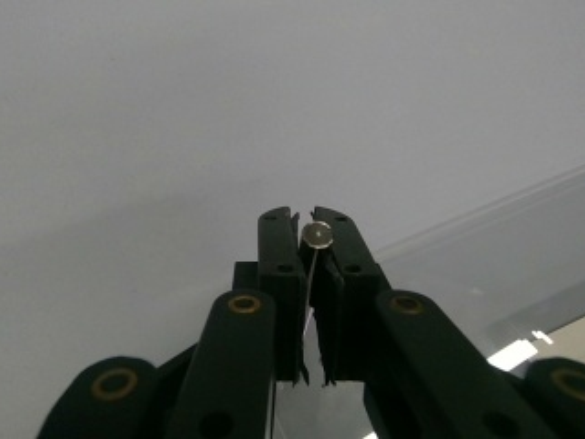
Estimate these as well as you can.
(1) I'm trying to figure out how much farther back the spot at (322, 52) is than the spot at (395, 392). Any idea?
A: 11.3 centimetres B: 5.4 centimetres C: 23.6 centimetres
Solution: A
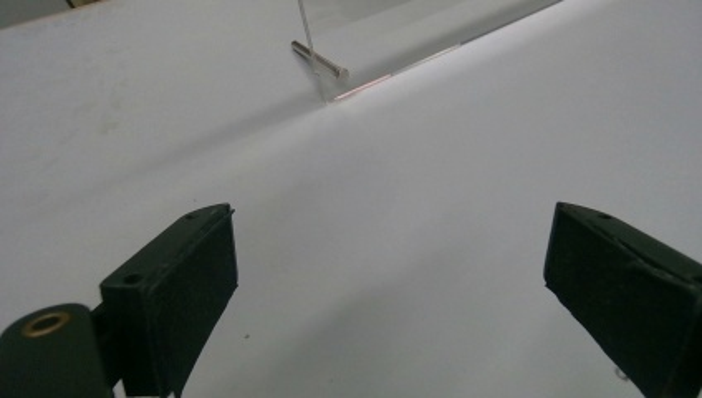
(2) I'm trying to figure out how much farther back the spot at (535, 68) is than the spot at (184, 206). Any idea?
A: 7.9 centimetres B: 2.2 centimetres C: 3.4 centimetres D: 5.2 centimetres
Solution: D
